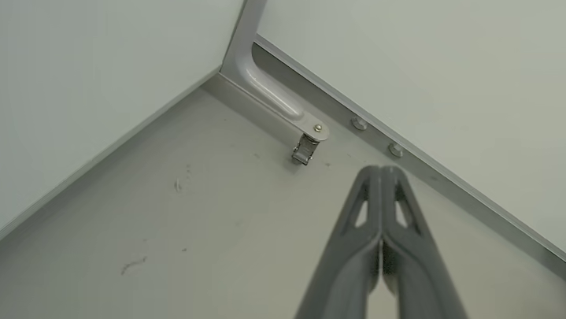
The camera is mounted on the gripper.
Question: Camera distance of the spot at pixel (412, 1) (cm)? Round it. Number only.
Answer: 57

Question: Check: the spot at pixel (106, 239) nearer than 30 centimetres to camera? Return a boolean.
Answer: false

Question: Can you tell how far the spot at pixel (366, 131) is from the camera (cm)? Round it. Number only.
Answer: 73

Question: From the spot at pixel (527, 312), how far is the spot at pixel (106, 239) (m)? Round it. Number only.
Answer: 0.69

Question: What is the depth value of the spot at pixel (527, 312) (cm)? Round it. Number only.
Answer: 64

